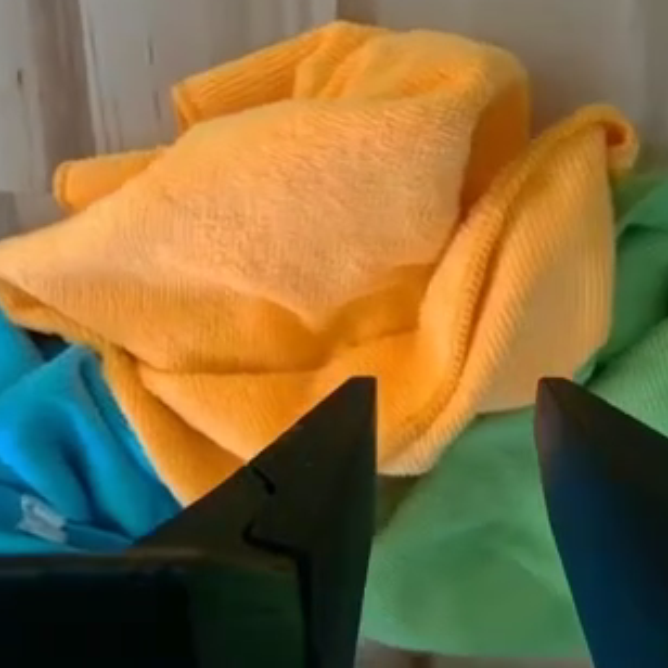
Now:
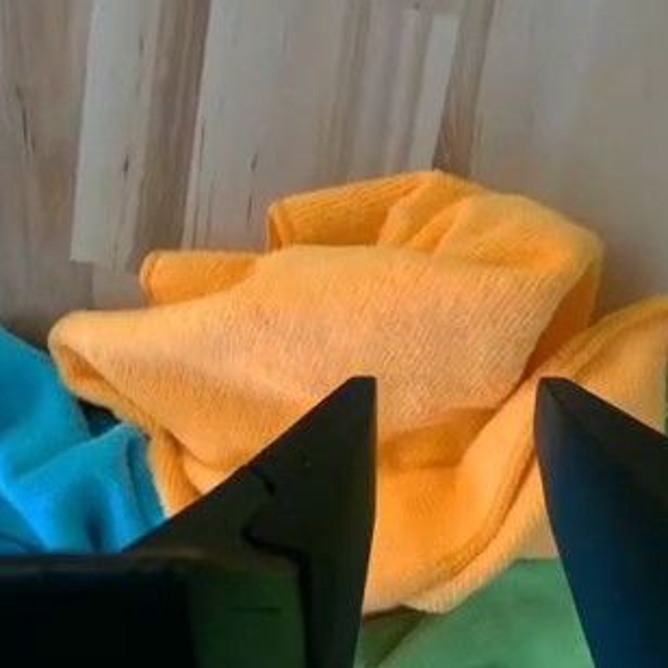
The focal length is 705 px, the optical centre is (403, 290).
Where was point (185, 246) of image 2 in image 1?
[99, 154]
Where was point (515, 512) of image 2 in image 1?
[472, 361]
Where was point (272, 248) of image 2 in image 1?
[181, 132]
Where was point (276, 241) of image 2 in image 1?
[184, 124]
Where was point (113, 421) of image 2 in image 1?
[63, 345]
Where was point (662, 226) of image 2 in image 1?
[591, 41]
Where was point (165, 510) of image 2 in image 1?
[133, 427]
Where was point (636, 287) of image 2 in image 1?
[574, 113]
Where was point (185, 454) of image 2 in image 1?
[139, 364]
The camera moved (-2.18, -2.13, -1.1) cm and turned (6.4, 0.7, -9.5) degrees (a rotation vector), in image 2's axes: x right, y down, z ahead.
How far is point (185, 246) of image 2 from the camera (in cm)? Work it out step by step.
Same point in image 1: (99, 154)
Lens distortion: small
Corrected for the turn = (99, 154) rotated by (-6.4, -0.7, 9.5) degrees = (114, 185)
Shift in x = 114 - 185 = -71 px
Pixels from centre = 114 - 403 = -289 px
Depth = (focal length × move right - pixels from centre × move ahead) / shift = (705 × (-2.18) - (-289) × (-1.1)) / (-71) = (-1536.9 - 317.9) / (-71) = -1854.8 / (-71) = 26.1 cm
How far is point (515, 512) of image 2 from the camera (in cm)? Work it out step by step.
Same point in image 1: (472, 361)
Lens distortion: small
Corrected for the turn = (472, 361) rotated by (-6.4, -0.7, 9.5) degrees = (445, 451)
Shift in x = 445 - 515 = -70 px
Pixels from centre = 445 - 403 = 42 px
Depth = (focal length × move right - pixels from centre × move ahead) / shift = (705 × (-2.18) - 42 × (-1.1)) / (-70) = (-1536.9 - (-46.2)) / (-70) = -1490.7 / (-70) = 21.3 cm
